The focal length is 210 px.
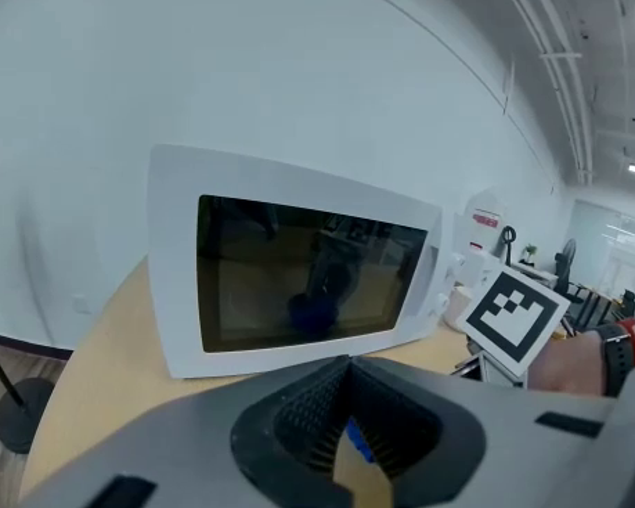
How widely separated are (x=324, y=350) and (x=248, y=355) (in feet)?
0.33

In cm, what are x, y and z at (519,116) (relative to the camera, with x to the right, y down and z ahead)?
(198.6, -141.8, 129.6)

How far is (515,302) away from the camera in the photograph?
0.11 m

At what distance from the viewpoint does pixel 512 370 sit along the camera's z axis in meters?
0.09

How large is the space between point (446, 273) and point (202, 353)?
0.35 meters

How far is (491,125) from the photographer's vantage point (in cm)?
119.6

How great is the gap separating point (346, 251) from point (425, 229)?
118 mm

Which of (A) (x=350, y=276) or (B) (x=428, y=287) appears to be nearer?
(A) (x=350, y=276)

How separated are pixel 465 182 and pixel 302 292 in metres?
1.61

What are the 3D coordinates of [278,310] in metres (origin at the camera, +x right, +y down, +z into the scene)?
(-0.043, 0.062, 0.227)

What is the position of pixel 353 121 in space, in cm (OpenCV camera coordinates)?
(15.6, -63.6, 88.8)

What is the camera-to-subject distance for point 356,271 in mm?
244

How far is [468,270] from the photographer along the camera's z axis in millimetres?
1294

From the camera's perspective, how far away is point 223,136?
74.7cm

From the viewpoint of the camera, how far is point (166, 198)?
0.491ft

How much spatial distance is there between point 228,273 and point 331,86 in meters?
1.00

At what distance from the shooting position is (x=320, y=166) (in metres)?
0.91

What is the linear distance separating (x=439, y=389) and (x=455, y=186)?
5.203 feet

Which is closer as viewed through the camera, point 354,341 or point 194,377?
point 194,377

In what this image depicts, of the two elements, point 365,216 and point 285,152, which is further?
point 285,152

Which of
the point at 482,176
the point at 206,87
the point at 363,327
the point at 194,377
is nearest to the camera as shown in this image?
the point at 194,377

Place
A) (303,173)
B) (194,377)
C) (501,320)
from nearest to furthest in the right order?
(501,320) → (303,173) → (194,377)

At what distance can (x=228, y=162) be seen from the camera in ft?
0.51
